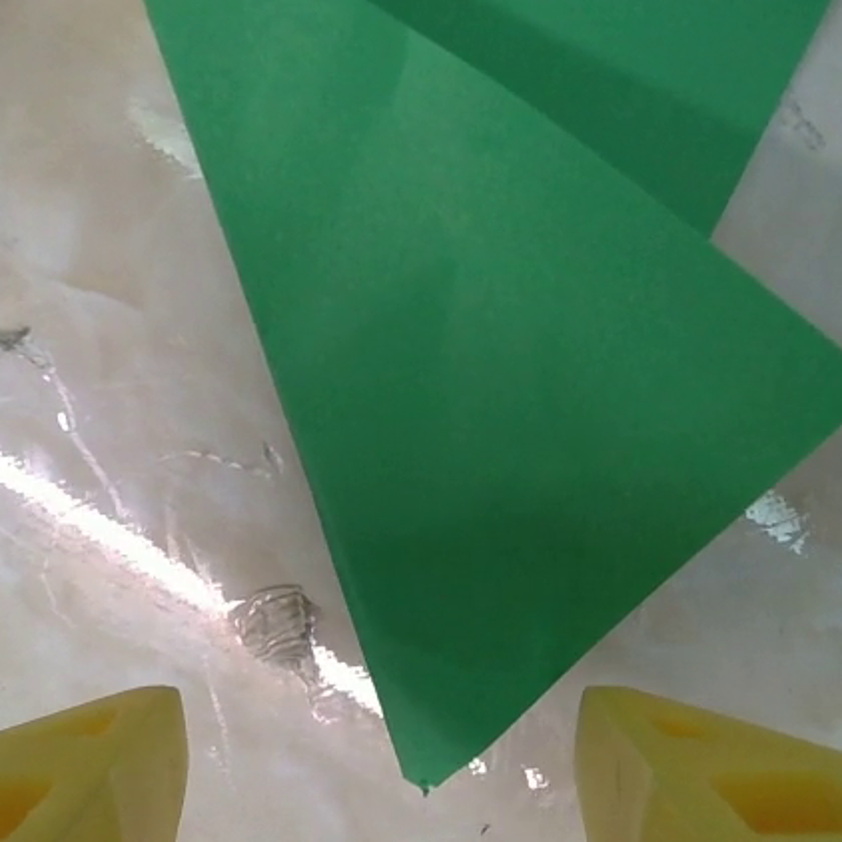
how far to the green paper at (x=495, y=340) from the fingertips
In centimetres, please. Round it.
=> about 6 cm
